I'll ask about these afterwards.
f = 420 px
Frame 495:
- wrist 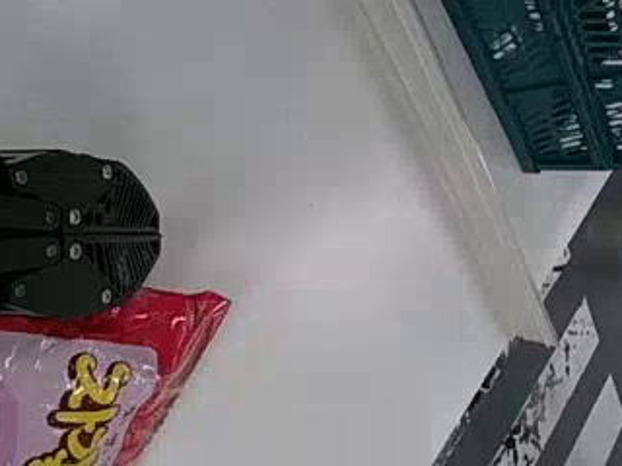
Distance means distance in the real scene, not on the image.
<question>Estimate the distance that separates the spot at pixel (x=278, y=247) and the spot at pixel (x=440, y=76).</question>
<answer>14.8 cm</answer>
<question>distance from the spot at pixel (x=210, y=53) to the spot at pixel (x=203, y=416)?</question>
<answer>20.3 cm</answer>
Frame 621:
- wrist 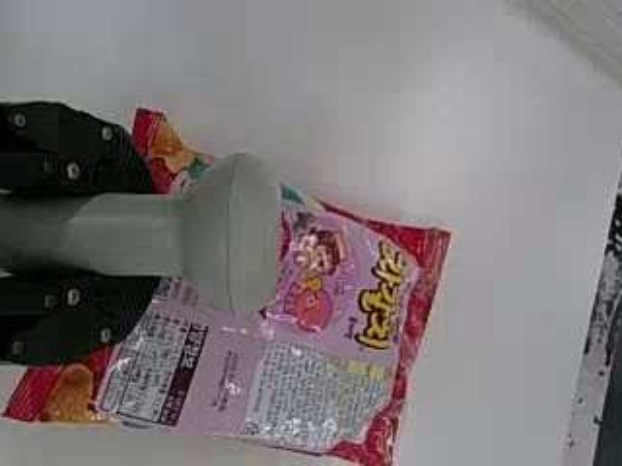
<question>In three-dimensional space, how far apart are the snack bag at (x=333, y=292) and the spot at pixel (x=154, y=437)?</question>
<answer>14.7 cm</answer>
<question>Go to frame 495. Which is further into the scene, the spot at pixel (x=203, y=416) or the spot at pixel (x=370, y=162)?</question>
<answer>The spot at pixel (x=370, y=162)</answer>
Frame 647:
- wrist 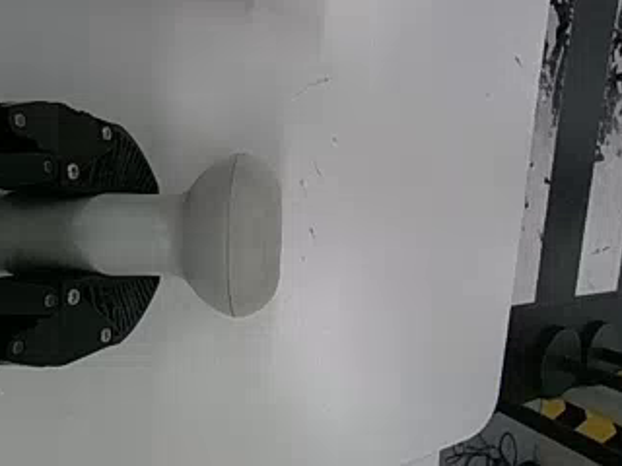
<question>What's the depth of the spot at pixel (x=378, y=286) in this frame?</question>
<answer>29.1 cm</answer>
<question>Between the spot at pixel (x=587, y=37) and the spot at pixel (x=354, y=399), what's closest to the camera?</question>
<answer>The spot at pixel (x=354, y=399)</answer>
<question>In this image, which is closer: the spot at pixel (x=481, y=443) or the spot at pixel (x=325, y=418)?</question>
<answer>The spot at pixel (x=325, y=418)</answer>
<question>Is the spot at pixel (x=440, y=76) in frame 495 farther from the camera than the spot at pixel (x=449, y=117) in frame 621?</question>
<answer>Nope</answer>
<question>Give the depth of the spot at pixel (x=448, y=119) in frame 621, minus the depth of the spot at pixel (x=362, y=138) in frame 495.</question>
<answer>8.4 cm</answer>
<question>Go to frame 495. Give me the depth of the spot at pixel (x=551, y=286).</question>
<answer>209.4 cm</answer>
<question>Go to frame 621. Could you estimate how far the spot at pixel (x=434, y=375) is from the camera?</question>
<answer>36.4 cm</answer>
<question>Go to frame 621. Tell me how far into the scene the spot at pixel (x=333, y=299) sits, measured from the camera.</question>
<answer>26.8 cm</answer>
